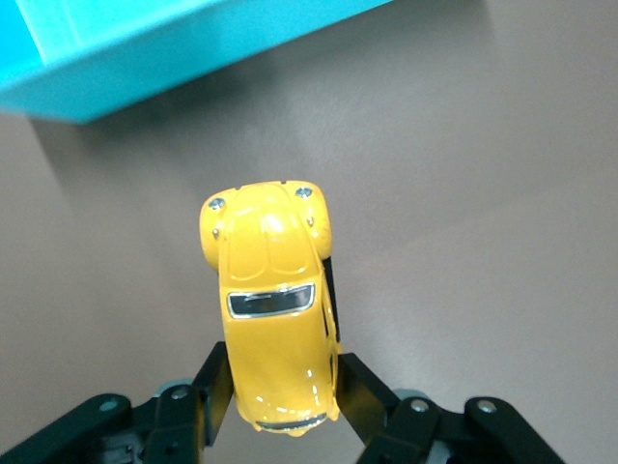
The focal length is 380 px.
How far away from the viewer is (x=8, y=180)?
26.8 cm

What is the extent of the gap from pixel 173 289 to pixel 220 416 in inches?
6.41

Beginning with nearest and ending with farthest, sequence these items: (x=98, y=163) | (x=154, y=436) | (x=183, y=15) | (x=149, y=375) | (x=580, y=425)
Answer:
(x=154, y=436), (x=183, y=15), (x=98, y=163), (x=149, y=375), (x=580, y=425)

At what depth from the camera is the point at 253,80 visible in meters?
0.27

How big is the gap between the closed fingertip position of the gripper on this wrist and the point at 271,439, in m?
0.17

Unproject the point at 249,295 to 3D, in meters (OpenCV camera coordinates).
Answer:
(-0.021, 0.020, 0.127)

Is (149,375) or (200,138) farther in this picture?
(149,375)

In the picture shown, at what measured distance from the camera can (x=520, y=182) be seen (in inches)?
11.17

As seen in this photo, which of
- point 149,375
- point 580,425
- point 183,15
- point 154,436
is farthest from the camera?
point 580,425

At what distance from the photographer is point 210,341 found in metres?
0.29

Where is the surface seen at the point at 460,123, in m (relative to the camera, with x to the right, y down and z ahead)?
(0.110, -0.084, 0.276)

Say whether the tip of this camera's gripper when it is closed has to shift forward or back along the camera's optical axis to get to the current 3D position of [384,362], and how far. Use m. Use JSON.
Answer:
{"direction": "forward", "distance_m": 0.134}

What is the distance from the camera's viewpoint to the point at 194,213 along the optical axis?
277mm

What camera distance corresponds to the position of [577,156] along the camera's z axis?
28.3cm

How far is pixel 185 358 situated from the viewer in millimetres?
291

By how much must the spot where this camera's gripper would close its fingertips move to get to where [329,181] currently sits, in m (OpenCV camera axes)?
(0.023, -0.103, 0.114)

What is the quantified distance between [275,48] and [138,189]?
142mm

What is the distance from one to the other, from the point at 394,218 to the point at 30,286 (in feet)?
0.92

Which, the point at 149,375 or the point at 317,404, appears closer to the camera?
the point at 317,404

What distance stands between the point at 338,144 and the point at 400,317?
14.2cm

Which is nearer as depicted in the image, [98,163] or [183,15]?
[183,15]

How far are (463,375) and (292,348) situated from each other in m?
0.23

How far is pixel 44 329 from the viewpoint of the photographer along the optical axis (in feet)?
0.93

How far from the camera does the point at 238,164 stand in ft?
0.90

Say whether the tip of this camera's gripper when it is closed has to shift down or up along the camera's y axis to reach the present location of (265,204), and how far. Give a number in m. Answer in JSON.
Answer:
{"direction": "up", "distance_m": 0.073}

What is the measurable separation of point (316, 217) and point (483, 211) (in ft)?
0.66

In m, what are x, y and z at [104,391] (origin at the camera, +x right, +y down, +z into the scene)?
(-0.163, 0.122, 0.292)
